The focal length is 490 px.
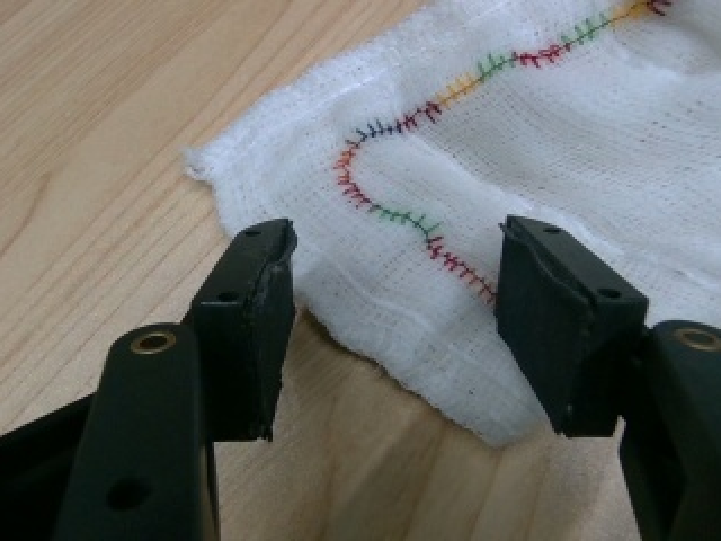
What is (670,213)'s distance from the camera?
109 mm

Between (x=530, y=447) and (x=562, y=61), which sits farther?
(x=562, y=61)

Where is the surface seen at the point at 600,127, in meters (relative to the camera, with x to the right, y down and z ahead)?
(0.060, -0.036, 0.121)

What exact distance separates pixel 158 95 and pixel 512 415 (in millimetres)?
122

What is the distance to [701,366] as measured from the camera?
6.2 cm

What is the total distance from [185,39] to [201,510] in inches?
5.34

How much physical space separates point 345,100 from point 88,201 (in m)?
0.071

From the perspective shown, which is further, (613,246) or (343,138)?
(343,138)

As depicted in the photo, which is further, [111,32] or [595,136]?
[111,32]

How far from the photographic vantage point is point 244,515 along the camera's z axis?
0.097 metres

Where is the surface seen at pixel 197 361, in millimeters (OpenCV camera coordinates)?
(-22, 13, 67)

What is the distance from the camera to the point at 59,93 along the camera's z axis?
0.138m

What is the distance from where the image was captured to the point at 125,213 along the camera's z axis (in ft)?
0.403

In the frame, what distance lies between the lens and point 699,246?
0.335 ft

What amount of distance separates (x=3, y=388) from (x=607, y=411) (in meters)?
0.123

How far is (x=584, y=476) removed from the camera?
0.095 m

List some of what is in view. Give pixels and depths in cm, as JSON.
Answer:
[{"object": "white cloth", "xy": [609, 145], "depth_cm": 11.9}]

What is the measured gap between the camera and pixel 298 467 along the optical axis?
0.099 meters
